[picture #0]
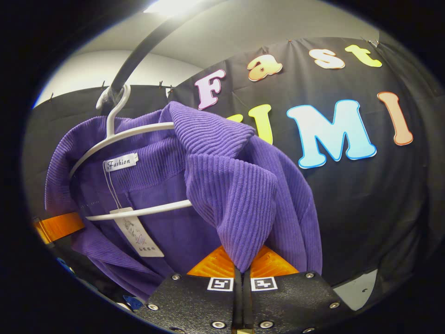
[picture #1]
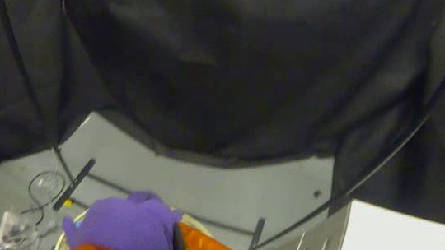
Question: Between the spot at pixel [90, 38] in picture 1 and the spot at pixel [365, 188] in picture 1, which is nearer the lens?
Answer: Looks like the spot at pixel [90, 38] in picture 1.

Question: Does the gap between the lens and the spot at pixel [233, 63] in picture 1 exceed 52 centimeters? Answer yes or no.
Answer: Yes

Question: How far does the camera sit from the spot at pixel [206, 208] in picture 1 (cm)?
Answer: Roughly 122.6 centimeters.

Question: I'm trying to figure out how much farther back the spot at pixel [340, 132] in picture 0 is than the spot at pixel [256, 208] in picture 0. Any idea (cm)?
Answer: The spot at pixel [340, 132] in picture 0 is 37.3 centimeters farther back.

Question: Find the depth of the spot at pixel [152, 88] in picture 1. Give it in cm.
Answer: It's about 107.9 centimeters away.

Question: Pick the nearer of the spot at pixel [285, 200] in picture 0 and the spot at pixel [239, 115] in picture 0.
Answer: The spot at pixel [285, 200] in picture 0.

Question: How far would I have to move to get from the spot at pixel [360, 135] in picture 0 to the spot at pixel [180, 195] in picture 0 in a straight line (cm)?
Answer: Looks like 69.0 centimeters.

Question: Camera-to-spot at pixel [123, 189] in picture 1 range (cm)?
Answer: 124.9 centimeters or so.

